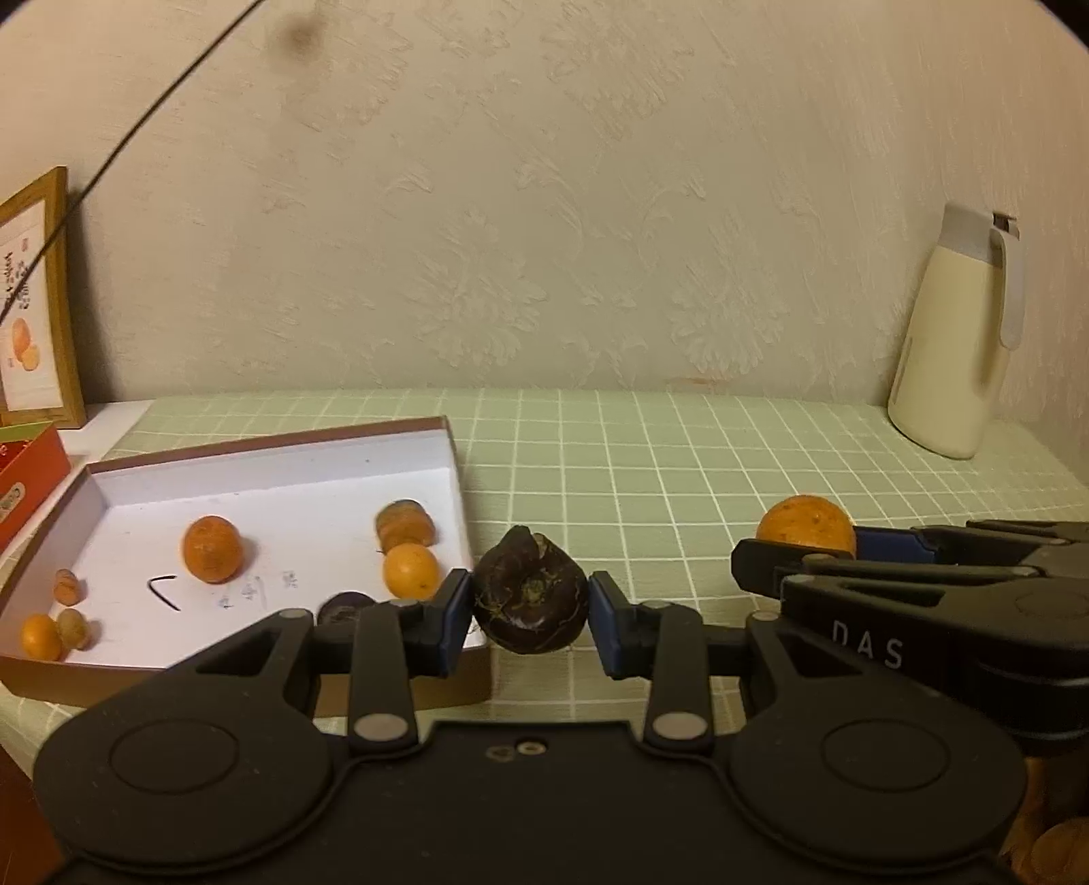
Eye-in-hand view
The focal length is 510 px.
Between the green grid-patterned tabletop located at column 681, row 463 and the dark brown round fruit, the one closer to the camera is the dark brown round fruit.
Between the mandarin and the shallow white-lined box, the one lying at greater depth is the shallow white-lined box.
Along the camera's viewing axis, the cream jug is 36.9 centimeters out.
